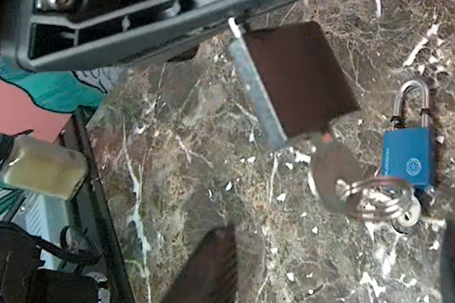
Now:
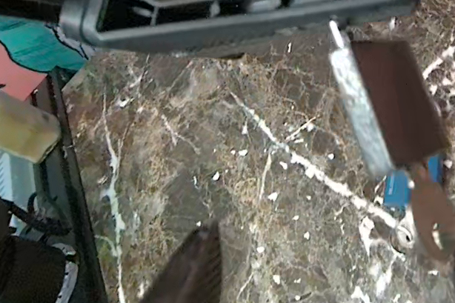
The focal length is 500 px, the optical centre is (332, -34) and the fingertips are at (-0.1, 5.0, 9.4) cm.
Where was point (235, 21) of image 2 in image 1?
[144, 31]
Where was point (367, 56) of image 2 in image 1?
[263, 44]
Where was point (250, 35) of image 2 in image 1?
[164, 42]
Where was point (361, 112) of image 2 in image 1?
[259, 98]
